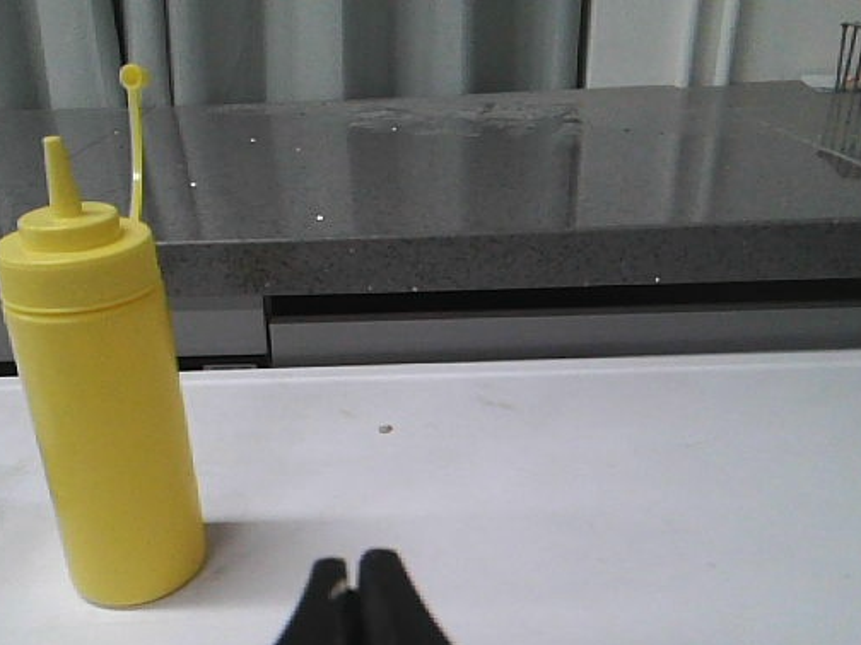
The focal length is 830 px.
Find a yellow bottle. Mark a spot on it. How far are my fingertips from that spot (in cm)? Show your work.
Where the fingertips would meet: pixel (371, 616), depth ≈ 11.7 cm
Yellow bottle: pixel (77, 270), depth ≈ 29.9 cm
Ahead = object depth - fingertip depth = 29.9 - 11.7 = 18.2 cm
Right of the fingertips ≈ -10.4 cm
Down from the fingertips ≈ -7.4 cm
Straight-line distance = sqrt(ahead^2 + right^2 + down^2) = sqrt(18.2^2 + (-10.4)^2 + (-7.4)^2) = 22.2 cm
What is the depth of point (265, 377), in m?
0.569
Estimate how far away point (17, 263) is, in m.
0.298
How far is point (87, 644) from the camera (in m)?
0.351
